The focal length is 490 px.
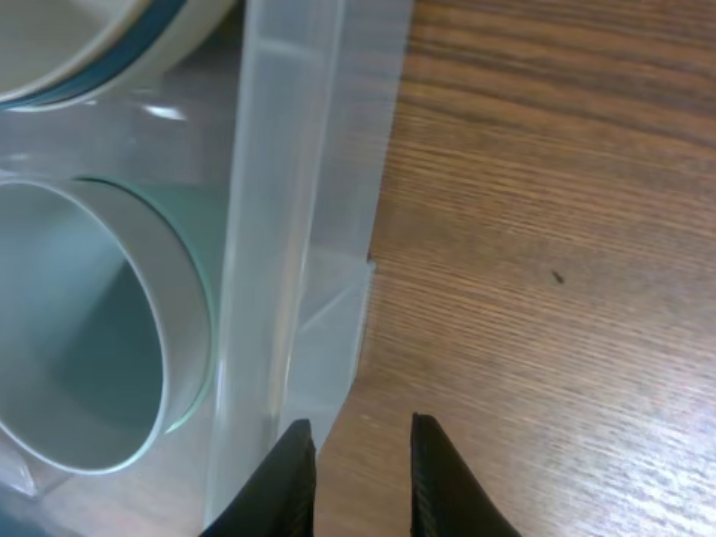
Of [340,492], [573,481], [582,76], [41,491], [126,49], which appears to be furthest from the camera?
[41,491]

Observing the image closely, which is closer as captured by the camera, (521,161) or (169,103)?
(521,161)

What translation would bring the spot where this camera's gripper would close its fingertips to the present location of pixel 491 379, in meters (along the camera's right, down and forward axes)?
(0.058, 0.012, 0.110)

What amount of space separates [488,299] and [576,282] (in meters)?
0.033

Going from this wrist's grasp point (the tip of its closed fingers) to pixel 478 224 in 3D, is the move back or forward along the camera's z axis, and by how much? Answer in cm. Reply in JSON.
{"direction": "forward", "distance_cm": 9.7}

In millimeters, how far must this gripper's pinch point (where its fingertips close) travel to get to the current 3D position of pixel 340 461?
154

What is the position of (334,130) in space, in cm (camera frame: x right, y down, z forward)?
(-1.0, -5.7, 20.0)

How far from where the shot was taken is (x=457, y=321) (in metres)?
0.203

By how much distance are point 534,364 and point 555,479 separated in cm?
5.2

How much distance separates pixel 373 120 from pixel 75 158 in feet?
0.532

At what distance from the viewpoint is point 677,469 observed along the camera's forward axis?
19.0 centimetres

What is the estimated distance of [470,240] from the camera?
194 mm

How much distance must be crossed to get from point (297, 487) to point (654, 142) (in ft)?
0.541

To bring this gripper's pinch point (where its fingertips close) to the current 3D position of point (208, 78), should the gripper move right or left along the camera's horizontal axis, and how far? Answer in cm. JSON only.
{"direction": "left", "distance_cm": 6.4}

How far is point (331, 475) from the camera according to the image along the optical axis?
0.786ft

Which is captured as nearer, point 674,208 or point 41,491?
point 674,208

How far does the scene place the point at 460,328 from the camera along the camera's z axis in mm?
203

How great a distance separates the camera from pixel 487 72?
0.178 meters

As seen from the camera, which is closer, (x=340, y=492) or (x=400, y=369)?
(x=400, y=369)

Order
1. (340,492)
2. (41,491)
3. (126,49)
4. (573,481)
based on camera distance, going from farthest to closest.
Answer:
(41,491) → (340,492) → (573,481) → (126,49)

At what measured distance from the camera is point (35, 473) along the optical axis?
313 mm

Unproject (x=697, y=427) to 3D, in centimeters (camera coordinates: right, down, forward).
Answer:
(12.9, 6.0, 18.4)

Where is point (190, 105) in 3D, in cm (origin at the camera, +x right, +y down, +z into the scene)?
(-7.6, -7.4, 21.7)

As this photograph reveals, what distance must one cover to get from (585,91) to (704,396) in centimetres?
12.1

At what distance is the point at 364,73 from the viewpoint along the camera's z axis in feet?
0.625

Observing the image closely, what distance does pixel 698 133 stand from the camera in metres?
0.163

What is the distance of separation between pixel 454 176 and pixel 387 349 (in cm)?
8.0
